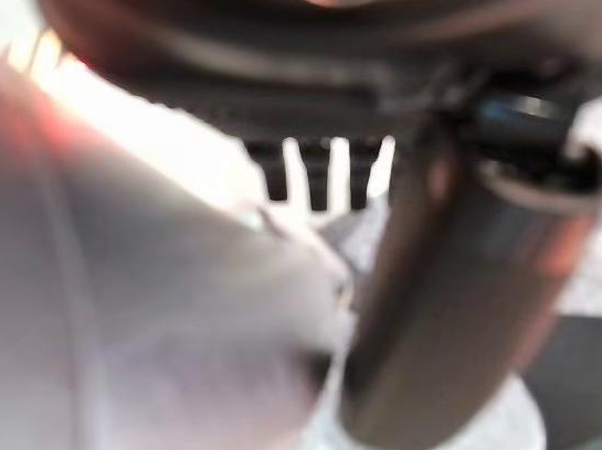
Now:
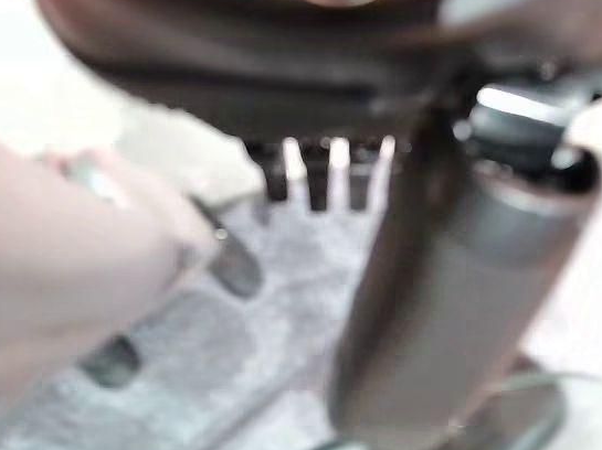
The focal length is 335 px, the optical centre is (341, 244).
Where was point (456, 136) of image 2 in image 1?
on the gripper
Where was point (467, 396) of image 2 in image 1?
on the gripper
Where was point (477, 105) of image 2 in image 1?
on the gripper
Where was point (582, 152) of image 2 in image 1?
on the gripper
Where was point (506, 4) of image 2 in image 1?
on the gripper
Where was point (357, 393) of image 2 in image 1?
on the gripper
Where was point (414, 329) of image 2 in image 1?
on the gripper
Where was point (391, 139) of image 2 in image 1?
on the gripper
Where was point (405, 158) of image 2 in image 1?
on the gripper
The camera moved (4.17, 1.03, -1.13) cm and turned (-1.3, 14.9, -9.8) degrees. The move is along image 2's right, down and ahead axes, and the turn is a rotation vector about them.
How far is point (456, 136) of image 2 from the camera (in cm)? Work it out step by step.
Match in image 1: it moves with the camera, so can't triangulate
Depth ≈ 4.8 cm
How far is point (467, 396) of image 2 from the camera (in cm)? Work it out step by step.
Match in image 1: it moves with the camera, so can't triangulate
Depth ≈ 7.2 cm
